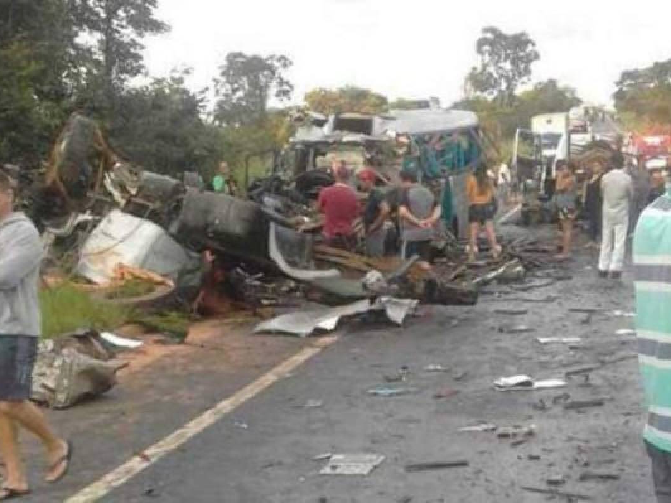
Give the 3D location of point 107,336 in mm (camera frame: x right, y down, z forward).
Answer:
(-2231, 836, 11413)

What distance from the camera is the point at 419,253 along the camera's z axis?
48.9 ft

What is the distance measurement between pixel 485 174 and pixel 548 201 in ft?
31.4

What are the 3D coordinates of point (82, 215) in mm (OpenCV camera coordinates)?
(-3181, -449, 14691)

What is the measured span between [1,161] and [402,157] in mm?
7362

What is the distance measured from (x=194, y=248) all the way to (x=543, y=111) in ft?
198

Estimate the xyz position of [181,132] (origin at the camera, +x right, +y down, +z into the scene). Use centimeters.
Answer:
(-389, -300, 2940)

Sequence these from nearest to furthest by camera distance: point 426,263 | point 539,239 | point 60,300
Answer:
1. point 60,300
2. point 426,263
3. point 539,239

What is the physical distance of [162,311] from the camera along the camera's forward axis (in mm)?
12995

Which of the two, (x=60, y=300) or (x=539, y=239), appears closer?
(x=60, y=300)

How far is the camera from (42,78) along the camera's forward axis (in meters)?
22.7

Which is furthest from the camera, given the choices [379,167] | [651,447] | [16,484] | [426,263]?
[379,167]

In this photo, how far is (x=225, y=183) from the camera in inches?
833

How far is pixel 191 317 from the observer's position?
13.4 meters

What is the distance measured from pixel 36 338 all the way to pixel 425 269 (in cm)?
772

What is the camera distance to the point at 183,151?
96.4 feet

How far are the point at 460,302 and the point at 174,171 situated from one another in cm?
1721

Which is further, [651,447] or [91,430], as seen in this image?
[91,430]

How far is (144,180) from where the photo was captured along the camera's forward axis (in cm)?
1468

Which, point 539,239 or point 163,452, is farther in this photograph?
point 539,239

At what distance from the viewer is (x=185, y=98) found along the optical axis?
3057 centimetres

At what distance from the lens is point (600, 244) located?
22.5 m

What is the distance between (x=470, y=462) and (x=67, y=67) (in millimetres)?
19390
